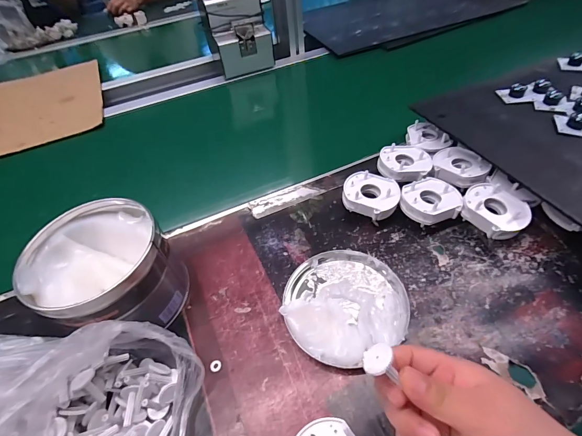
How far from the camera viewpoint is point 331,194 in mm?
462

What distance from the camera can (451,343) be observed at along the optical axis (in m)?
0.309

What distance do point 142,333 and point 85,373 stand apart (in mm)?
59

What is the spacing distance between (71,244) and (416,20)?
993 millimetres

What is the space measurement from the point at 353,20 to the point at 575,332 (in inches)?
35.68

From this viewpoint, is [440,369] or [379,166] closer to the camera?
[440,369]

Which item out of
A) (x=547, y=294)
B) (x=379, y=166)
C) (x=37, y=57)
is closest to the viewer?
(x=547, y=294)

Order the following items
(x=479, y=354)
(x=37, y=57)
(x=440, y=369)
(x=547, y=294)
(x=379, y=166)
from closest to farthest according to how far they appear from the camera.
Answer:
(x=440, y=369) → (x=479, y=354) → (x=547, y=294) → (x=379, y=166) → (x=37, y=57)

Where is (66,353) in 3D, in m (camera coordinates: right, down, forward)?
(-0.165, 0.100, 0.235)

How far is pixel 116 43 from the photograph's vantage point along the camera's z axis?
148.3 cm

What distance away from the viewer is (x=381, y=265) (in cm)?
36.2

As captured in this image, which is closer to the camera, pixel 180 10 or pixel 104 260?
pixel 104 260

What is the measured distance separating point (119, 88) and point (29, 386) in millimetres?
771

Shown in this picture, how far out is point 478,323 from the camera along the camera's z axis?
0.320 metres

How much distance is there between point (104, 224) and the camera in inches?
13.75

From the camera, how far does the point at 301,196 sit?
0.464 m

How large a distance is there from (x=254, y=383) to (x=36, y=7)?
1.456 m

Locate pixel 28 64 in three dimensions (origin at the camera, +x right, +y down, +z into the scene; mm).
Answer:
(-846, -495, 1024)

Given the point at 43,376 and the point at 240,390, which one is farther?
the point at 240,390

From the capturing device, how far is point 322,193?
46.6 cm

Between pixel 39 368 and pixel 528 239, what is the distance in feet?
1.614

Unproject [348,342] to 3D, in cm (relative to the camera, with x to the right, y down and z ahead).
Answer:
(5.6, 12.1, 30.8)

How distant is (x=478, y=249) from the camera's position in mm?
378
